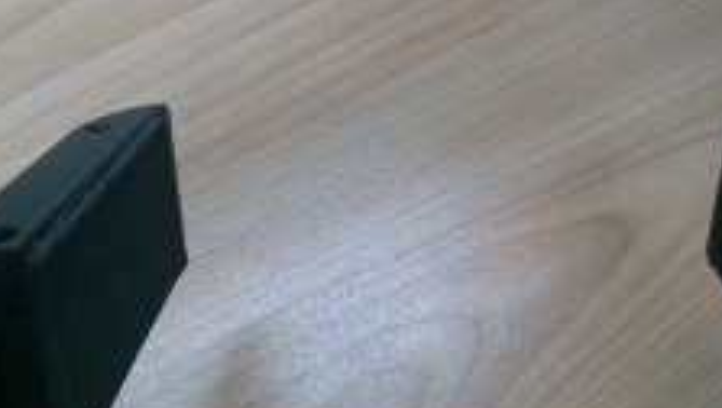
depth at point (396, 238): 13.7cm
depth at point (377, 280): 13.3cm
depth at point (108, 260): 8.2cm
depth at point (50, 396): 7.2cm
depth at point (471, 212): 14.0cm
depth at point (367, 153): 14.7cm
